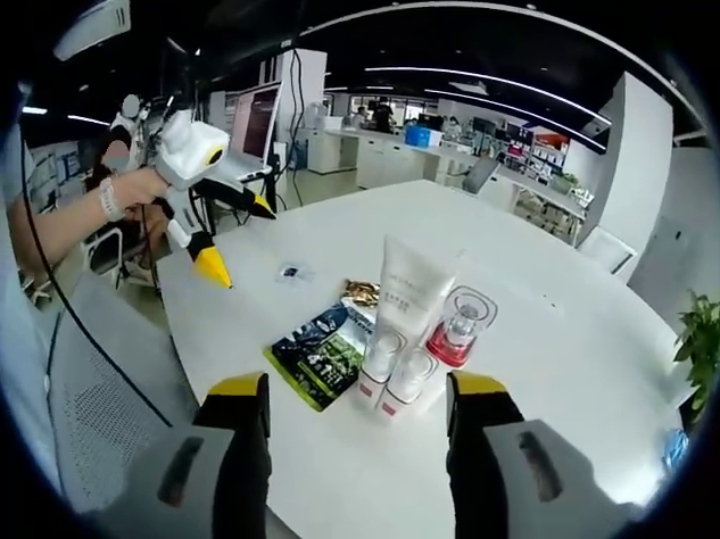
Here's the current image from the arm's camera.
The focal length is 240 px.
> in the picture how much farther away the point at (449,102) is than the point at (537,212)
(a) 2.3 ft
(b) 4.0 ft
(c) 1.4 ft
(b)
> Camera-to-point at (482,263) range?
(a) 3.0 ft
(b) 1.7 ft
(b)
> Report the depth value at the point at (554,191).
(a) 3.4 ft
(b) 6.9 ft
(b)
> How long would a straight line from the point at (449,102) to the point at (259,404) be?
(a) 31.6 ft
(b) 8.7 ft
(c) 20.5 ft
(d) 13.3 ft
(c)
